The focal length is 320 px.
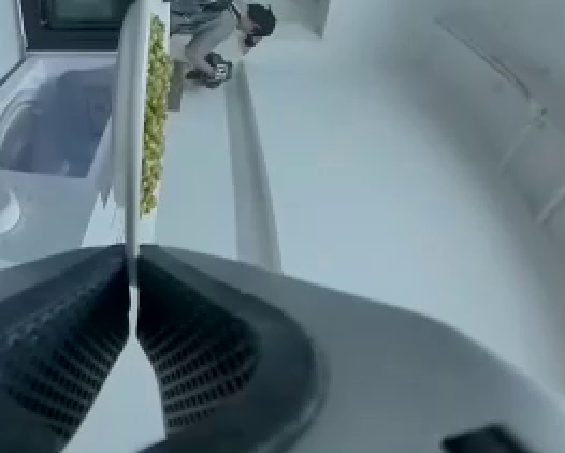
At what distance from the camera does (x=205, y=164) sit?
191.1 cm

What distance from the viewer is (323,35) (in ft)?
8.431

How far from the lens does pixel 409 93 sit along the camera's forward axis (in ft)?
8.406

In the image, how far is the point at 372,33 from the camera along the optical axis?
259.6 cm

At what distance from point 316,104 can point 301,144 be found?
0.482 m

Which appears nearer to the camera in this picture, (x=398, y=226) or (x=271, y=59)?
(x=398, y=226)

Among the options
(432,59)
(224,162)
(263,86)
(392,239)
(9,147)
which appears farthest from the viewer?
(432,59)

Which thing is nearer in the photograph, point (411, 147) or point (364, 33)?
point (411, 147)

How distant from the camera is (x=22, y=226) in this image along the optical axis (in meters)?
0.210

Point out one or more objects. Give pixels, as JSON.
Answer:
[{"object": "plate", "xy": [149, 97]}]

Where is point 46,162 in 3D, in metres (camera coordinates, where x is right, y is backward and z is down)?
(-0.438, -0.506, -0.093)

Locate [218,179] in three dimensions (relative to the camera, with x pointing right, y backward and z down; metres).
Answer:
(-0.354, -1.863, -0.257)

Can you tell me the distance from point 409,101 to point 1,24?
2656mm

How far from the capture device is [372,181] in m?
1.909

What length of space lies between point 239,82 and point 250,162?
0.871 metres

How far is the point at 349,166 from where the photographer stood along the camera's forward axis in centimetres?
194.8

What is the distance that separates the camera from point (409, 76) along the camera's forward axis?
2.738 m

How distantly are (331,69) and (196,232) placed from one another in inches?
72.37
